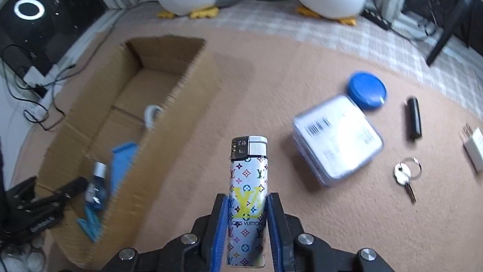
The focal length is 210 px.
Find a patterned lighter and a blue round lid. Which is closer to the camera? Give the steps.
Patterned lighter: at (248, 183), depth ~ 11.9 cm
Blue round lid: at (365, 89), depth ~ 20.1 cm
Comparison: 11.9 < 20.1
Closer: patterned lighter
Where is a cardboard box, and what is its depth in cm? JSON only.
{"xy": [172, 73], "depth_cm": 26.8}
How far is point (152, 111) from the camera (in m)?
0.22
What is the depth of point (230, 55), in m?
0.27
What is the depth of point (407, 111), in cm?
19.5
